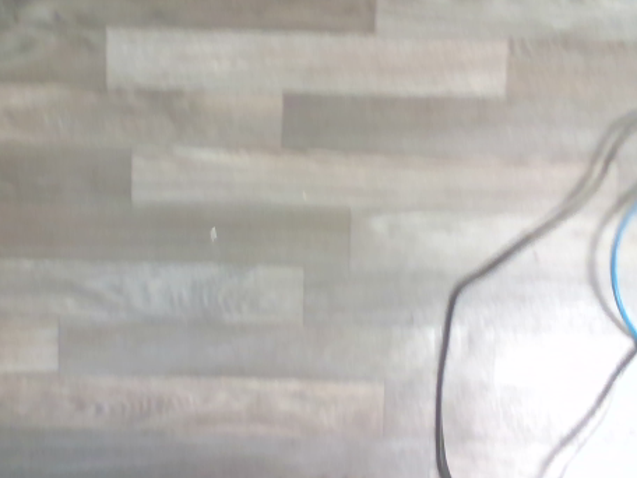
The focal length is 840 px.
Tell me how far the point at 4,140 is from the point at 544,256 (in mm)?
625

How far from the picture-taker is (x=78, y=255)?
37.70 inches

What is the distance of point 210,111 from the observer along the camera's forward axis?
3.123ft

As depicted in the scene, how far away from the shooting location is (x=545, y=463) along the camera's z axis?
1.00m

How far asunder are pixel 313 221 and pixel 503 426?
32.6cm

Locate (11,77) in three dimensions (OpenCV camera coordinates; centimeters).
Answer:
(-34.3, -18.1, 93.9)

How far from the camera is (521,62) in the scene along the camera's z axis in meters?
0.96

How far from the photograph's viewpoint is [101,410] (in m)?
0.97

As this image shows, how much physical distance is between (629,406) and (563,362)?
0.09 metres

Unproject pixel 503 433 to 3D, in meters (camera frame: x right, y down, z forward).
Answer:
(0.215, 0.227, 0.997)

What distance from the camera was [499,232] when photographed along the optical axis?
38.49 inches

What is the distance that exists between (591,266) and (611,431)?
0.638ft

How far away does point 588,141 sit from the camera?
0.97m

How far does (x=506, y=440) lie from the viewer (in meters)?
1.00

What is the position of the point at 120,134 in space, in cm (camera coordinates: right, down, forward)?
(-22.3, -11.8, 94.9)

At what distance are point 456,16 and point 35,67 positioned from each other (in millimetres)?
472

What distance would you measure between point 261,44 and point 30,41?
25.8 centimetres

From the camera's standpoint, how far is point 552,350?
99.1 centimetres
